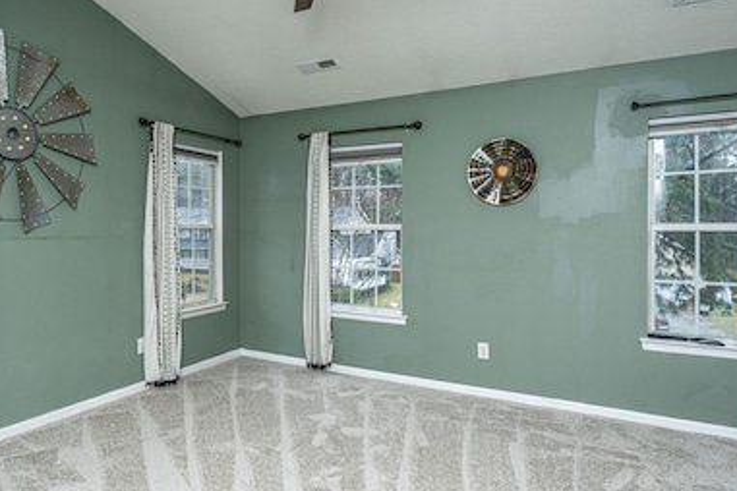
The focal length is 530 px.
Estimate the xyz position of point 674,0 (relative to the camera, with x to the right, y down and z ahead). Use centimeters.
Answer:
(166, -135, 324)

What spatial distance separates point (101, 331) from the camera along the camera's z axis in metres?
3.60

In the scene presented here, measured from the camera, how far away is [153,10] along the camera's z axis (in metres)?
3.59

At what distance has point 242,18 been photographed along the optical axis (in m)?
3.61

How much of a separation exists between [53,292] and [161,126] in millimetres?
1505

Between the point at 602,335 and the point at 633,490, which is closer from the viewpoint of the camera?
the point at 633,490

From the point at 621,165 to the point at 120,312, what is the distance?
3.68 metres

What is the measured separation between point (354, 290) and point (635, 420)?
2264 millimetres

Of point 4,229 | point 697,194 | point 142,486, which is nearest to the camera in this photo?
point 142,486

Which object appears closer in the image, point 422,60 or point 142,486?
point 142,486

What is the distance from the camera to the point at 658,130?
380 cm

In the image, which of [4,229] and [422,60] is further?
[422,60]

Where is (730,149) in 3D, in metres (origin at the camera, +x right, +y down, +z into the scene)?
(2.25, -0.60, 3.74)

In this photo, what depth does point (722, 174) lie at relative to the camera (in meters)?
3.75

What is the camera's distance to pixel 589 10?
133 inches

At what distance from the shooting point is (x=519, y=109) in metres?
4.09

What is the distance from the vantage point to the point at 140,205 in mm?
3878

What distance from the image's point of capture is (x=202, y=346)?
4583 millimetres

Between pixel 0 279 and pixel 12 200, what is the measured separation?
1.62 feet

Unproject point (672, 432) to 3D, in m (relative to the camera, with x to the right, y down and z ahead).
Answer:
(1.88, 1.18, 3.64)

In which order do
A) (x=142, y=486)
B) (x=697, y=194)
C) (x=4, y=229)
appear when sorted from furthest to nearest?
(x=697, y=194)
(x=4, y=229)
(x=142, y=486)

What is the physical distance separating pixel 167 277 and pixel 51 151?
1.27 metres

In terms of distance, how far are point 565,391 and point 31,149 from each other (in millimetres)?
3957
